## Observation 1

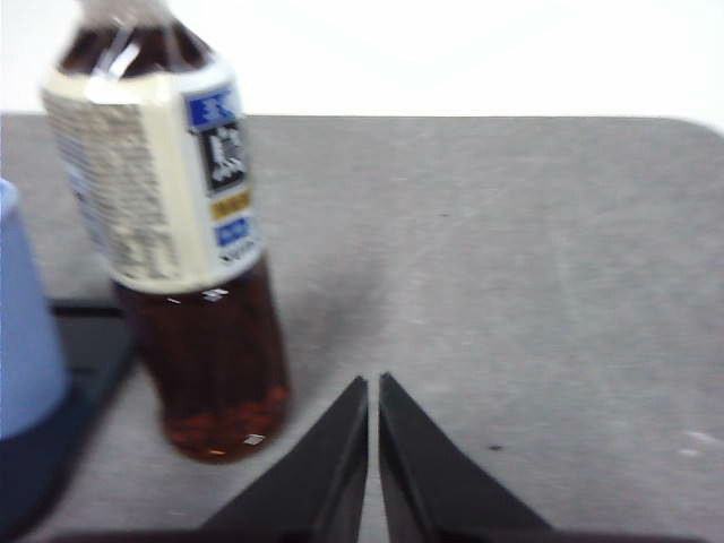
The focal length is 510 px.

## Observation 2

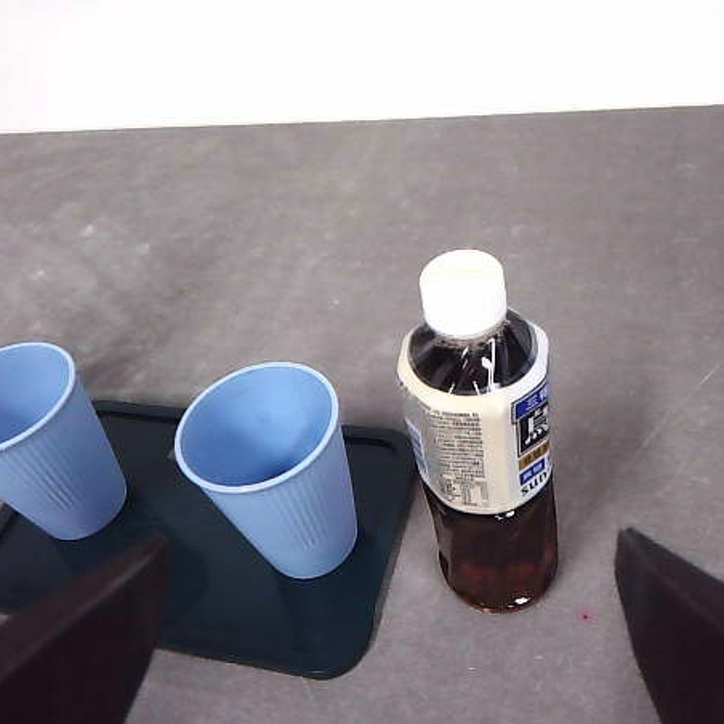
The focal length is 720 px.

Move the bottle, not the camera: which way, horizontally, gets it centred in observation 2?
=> Left
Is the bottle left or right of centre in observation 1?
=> Left
